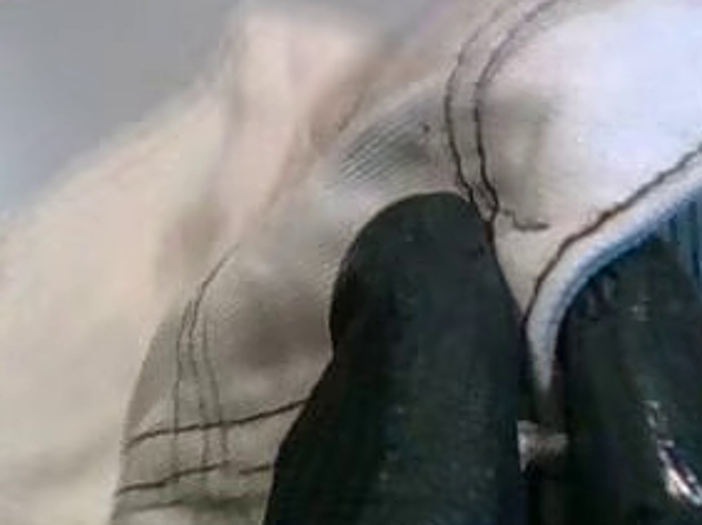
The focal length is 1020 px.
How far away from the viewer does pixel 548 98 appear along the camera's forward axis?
0.285 ft

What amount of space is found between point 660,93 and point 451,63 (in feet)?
0.078

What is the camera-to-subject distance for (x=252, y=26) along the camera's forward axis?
555 mm

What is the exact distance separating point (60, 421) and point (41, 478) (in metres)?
0.020

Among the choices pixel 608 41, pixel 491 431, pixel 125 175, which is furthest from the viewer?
pixel 125 175

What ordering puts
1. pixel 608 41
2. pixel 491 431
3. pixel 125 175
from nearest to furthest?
pixel 491 431 < pixel 608 41 < pixel 125 175

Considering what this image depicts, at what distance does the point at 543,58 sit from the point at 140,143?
429 millimetres

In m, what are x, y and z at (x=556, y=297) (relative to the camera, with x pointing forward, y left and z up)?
(0.072, -0.015, -0.003)

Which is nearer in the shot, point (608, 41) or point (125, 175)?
point (608, 41)

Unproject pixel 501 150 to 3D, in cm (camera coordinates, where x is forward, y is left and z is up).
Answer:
(8.6, -1.3, 1.0)

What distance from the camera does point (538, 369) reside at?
0.071 m

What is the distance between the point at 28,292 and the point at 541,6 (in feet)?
1.116

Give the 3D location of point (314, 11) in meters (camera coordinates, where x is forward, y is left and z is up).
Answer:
(0.555, 0.020, 0.139)

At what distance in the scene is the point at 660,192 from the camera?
7.6 centimetres

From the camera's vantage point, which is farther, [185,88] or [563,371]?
[185,88]

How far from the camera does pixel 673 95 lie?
8.5 cm

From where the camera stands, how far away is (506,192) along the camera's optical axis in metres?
0.082

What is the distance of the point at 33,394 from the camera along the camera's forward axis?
1.168ft

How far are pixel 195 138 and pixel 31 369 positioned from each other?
0.153 m

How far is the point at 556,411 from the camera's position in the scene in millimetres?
69

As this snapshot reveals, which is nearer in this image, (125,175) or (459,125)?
(459,125)

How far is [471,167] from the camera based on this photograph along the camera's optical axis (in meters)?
0.089
